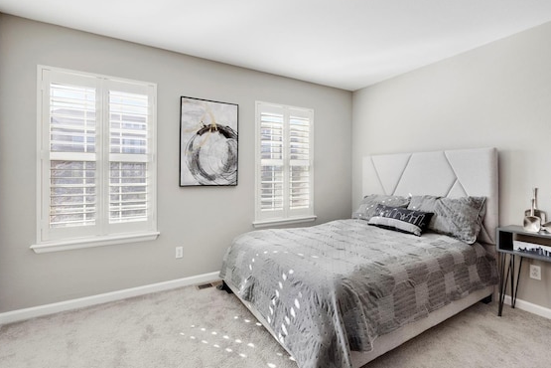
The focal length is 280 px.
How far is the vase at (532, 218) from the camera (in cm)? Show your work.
Endpoints: (533, 198), (532, 232)
Real size: about 28.7 cm
Size in the image = sqrt((533 - 532)^2 + (232 - 198)^2) = 34 px
Distance = focal length * real size / size in the image = 280 * 28.7 / 34 = 236.4 cm
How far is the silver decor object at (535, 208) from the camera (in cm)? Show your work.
Endpoints: (535, 187), (543, 224)
Real size: about 33.4 cm
Size in the image = sqrt((543 - 535)^2 + (224 - 187)^2) = 38 px
Distance = focal length * real size / size in the image = 280 * 33.4 / 38 = 246.1 cm
